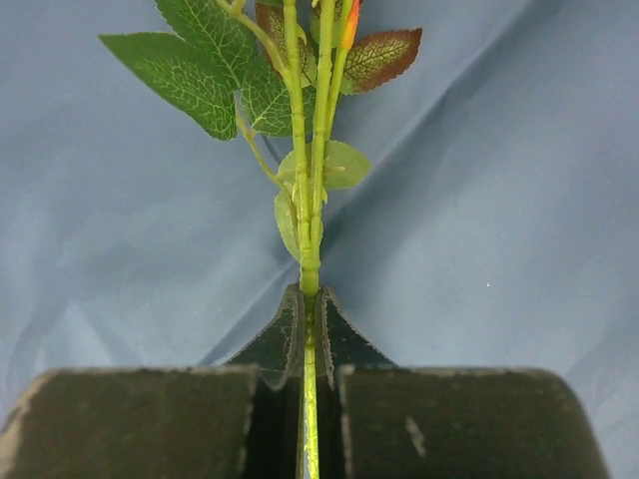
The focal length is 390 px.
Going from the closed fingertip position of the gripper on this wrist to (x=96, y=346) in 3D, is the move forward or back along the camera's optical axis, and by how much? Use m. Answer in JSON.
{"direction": "forward", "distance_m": 0.027}

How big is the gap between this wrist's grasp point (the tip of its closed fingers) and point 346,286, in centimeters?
1.7

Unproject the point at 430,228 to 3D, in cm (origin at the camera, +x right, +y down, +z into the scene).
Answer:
(4.3, -0.5, 14.9)

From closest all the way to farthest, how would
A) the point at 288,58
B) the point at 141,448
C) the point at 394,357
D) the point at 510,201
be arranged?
the point at 141,448 → the point at 288,58 → the point at 510,201 → the point at 394,357

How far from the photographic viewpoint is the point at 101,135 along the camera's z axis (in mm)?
153

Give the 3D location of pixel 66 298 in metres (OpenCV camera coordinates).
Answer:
(-0.111, 0.026, 0.171)

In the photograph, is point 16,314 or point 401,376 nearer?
point 401,376

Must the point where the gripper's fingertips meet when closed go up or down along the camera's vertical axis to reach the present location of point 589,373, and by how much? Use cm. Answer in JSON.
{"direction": "down", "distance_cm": 3.4}

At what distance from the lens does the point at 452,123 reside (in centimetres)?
13.9

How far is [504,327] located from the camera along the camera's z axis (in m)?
0.16

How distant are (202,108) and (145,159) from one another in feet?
0.15

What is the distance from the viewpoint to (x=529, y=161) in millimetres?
140

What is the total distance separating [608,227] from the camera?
0.471ft

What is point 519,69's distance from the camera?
133mm

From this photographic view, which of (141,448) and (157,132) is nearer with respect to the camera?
(141,448)

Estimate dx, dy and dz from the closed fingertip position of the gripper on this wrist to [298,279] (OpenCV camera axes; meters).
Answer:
(-0.006, -0.005, 0.010)

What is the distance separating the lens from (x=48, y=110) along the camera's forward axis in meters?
0.15

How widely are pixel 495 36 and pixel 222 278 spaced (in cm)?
13.5

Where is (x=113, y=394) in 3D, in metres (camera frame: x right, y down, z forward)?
(-0.017, 0.013, 0.032)

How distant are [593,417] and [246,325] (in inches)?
5.96

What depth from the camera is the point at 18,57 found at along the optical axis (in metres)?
0.15

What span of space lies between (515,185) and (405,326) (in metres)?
0.07

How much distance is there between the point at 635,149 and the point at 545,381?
14.6 centimetres

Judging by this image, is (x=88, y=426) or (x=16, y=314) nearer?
(x=88, y=426)

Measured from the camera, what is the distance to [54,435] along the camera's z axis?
3.0cm

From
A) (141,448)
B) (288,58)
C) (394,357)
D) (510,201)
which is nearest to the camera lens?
(141,448)

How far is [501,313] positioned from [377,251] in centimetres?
5.6
